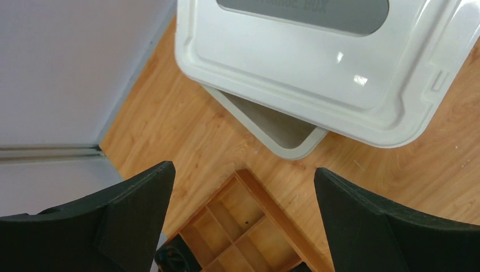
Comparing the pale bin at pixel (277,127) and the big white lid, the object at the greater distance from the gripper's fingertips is the pale bin.
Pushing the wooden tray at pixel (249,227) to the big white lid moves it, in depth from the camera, closer
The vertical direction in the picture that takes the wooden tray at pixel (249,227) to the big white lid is up.
